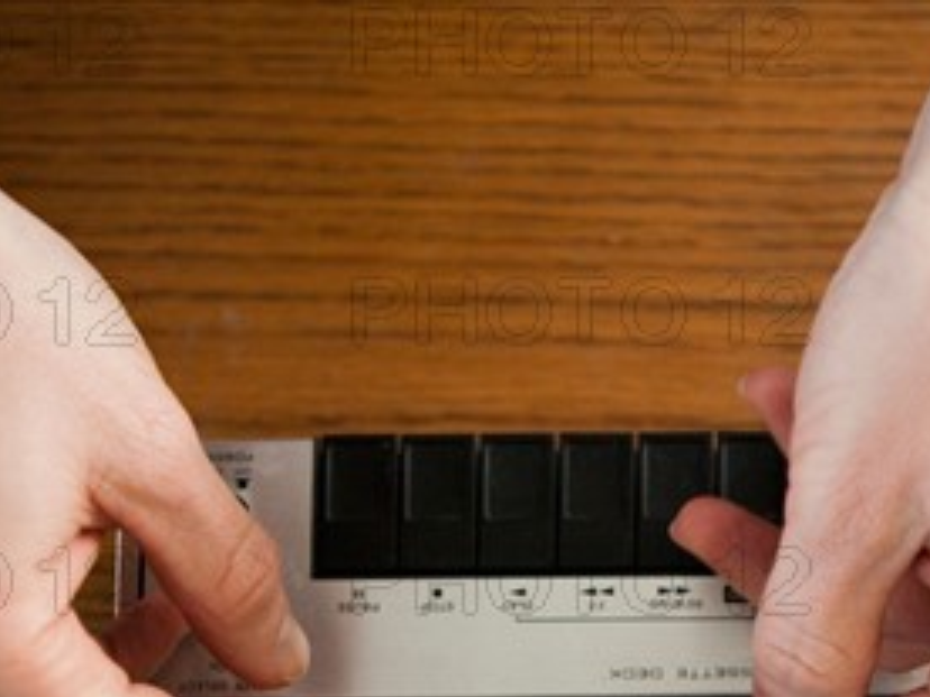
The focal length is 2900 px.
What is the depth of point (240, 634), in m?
0.630
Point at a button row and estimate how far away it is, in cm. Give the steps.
Location: (527, 500)
Endpoints: (315, 513), (783, 483)
Apparent span = sqrt((783 - 315)**2 + (513 - 483)**2) = 469 px
Real span ~ 10.8 cm
Distance = focal length * real span / apparent span = 2900 * 10.8 / 469 = 66.8 cm
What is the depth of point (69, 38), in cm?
78.0
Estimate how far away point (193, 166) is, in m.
0.774
